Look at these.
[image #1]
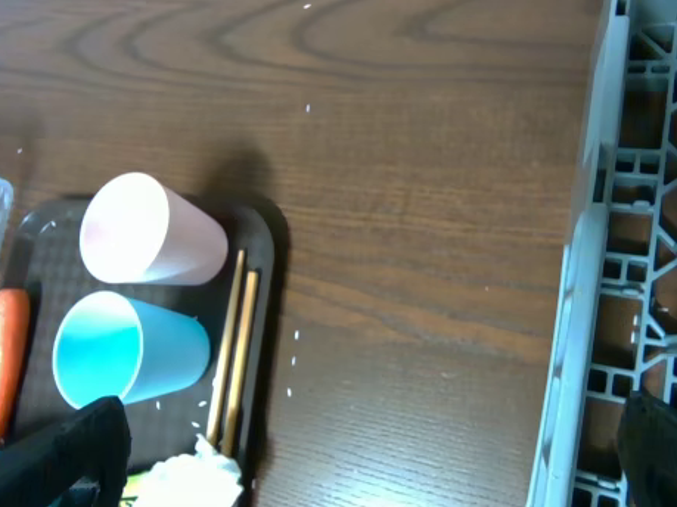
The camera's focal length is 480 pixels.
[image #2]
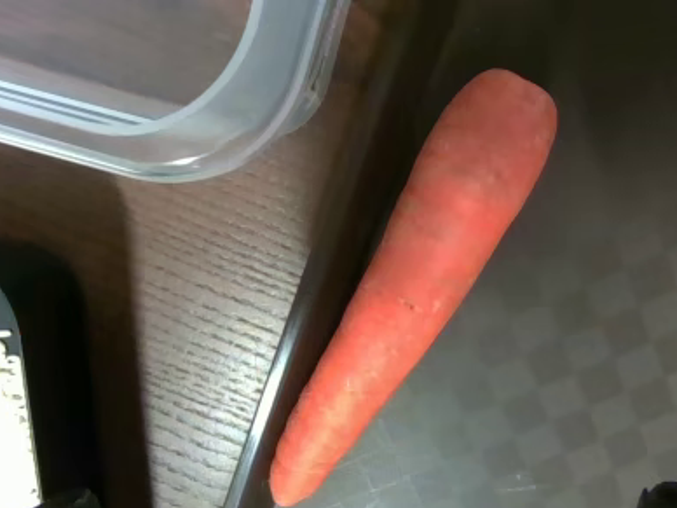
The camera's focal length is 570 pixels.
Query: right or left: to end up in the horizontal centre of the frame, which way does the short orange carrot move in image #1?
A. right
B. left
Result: A
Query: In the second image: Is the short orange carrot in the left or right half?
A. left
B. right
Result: B
